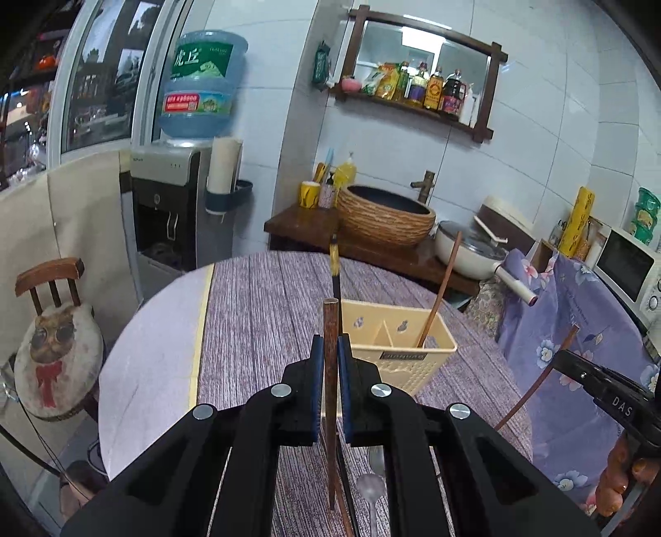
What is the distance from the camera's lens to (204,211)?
0.730m

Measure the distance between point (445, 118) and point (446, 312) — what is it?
0.827 meters

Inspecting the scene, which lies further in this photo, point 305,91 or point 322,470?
point 305,91

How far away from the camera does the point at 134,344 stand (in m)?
0.314

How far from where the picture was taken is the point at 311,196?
3.531ft

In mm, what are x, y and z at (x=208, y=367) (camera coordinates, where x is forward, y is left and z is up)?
(332, 184, -136)

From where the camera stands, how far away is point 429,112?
85.2cm

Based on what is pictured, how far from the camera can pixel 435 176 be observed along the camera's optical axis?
41.79 inches

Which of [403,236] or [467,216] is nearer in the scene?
[403,236]

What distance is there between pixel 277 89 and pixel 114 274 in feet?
2.968

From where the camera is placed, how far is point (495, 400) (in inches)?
14.61

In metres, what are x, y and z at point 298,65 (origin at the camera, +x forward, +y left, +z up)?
(0.627, 0.110, 0.711)

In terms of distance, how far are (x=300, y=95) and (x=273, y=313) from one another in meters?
0.771

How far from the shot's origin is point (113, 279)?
706 mm

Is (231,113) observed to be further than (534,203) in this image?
No

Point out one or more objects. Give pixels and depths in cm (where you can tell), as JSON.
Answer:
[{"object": "cat cushion", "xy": [56, 351]}, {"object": "brown wooden chopstick", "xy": [331, 397], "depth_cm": 12.1}, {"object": "water dispenser", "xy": [170, 198]}, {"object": "gold band", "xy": [335, 268]}, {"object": "cream utensil holder", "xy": [399, 349], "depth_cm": 23.9}]

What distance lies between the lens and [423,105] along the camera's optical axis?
85.3 centimetres

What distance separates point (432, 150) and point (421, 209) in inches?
12.68
